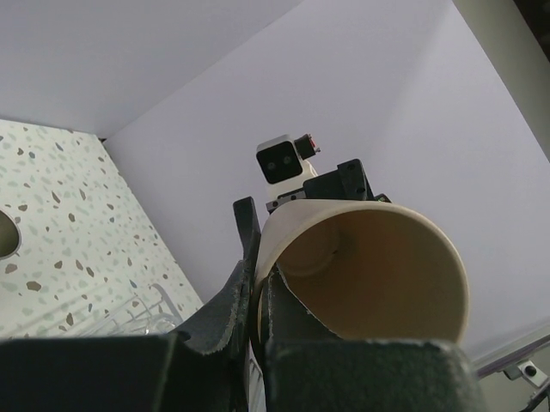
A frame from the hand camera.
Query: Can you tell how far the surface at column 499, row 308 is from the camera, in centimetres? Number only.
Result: 85.1
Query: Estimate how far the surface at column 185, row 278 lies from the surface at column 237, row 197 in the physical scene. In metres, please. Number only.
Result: 0.252
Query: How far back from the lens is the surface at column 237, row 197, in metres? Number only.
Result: 0.899
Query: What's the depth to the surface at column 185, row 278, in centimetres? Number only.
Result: 87.4
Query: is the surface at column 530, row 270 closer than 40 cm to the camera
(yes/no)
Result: No
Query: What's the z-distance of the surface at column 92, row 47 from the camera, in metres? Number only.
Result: 0.568
